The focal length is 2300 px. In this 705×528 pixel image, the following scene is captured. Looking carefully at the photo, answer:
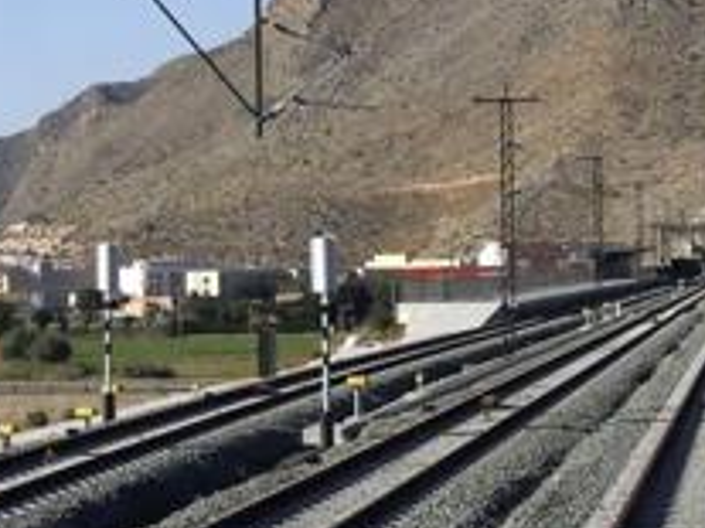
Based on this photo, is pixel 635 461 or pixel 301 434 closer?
pixel 635 461

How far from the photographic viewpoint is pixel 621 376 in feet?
159

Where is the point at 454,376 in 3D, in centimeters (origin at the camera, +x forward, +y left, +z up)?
(5027, -223, -246)

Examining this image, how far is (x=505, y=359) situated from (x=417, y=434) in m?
24.4

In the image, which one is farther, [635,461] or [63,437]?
[63,437]

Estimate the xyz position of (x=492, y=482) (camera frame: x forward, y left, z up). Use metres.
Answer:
(26.09, -1.58, -2.48)

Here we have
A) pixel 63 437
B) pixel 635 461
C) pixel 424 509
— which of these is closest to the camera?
pixel 424 509

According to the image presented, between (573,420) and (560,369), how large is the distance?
54.7 feet

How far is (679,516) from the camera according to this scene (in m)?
22.9

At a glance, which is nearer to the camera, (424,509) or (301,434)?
(424,509)

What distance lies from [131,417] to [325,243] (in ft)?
27.8

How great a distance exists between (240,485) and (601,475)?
4490mm

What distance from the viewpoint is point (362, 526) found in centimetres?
2264

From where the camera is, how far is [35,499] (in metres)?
25.8

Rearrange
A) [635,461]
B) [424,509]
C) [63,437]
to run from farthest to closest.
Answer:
1. [63,437]
2. [635,461]
3. [424,509]

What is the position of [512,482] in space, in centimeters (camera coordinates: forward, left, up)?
(2626, -183, -250)

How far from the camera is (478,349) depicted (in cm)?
6373

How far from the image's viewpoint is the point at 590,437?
32.9 metres

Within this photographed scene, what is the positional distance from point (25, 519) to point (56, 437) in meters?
10.9

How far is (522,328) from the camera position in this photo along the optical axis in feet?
260

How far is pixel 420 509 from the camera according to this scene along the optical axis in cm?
2376

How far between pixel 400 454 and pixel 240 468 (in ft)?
7.16

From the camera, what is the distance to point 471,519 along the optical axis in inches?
884
